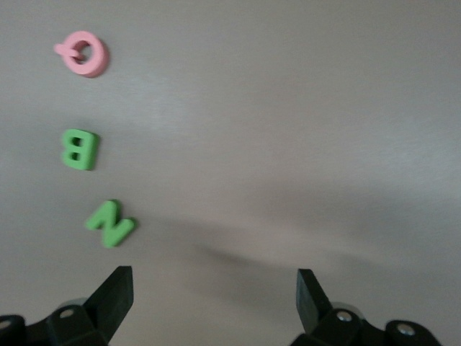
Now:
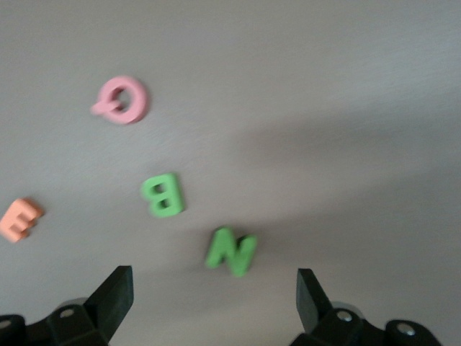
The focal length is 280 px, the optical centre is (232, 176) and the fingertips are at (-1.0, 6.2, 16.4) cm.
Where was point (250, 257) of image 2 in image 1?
[122, 236]
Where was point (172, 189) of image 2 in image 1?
[87, 148]
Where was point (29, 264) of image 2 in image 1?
out of view
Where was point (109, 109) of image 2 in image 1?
[69, 54]
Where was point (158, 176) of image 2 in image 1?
[81, 131]
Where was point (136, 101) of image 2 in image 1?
[94, 61]
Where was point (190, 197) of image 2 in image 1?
[101, 161]
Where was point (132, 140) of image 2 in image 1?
[76, 91]
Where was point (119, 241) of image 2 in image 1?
[25, 169]
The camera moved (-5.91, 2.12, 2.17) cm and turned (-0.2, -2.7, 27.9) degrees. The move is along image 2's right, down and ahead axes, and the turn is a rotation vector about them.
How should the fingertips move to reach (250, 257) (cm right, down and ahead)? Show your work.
Match in image 1: (122, 236)
Lens distortion: small
Without the rotation = (122, 236) rotated by (0.2, 2.7, -27.9) degrees = (176, 275)
Shift in x = 176 - 250 = -74 px
Pixels from centre = 176 - 232 = -56 px
Depth = (focal length · move right - pixels from centre · move ahead) / shift = (280 · (-5.91) - (-56) · 2.17) / (-74) = (-1654.8 - (-121.52)) / (-74) = -1533.28 / (-74) = 20.7 cm
Right of the camera = (x - centre x) · depth / focal length = (250 - 232) · 20.7 / 280 = 1.3 cm
Down from the camera = (y - centre y) · depth / focal length = (257 - 176) · 20.7 / 280 = 6.0 cm
From the fingertips = (right, down, depth) - fingertips = (1.3, 6.0, 20.7) - (-1.0, 6.2, 16.4) = (2.3, -0.2, 4.3) cm
Between the fingers? no
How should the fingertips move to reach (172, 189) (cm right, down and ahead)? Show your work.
Match in image 1: (87, 148)
Lens distortion: small
Without the rotation = (87, 148) rotated by (0.2, 2.7, -27.9) degrees = (106, 214)
Shift in x = 106 - 172 = -66 px
Pixels from centre = 106 - 232 = -126 px
Depth = (focal length · move right - pixels from centre · move ahead) / shift = (280 · (-5.91) - (-126) · 2.17) / (-66) = (-1654.8 - (-273.42)) / (-66) = -1381.38 / (-66) = 20.9 cm
Right of the camera = (x - centre x) · depth / focal length = (172 - 232) · 20.9 / 280 = -4.5 cm
Down from the camera = (y - centre y) · depth / focal length = (189 - 176) · 20.9 / 280 = 1.0 cm
From the fingertips = (right, down, depth) - fingertips = (-4.5, 1.0, 20.9) - (-1.0, 6.2, 16.4) = (-3.5, -5.2, 4.5) cm
Between the fingers? no
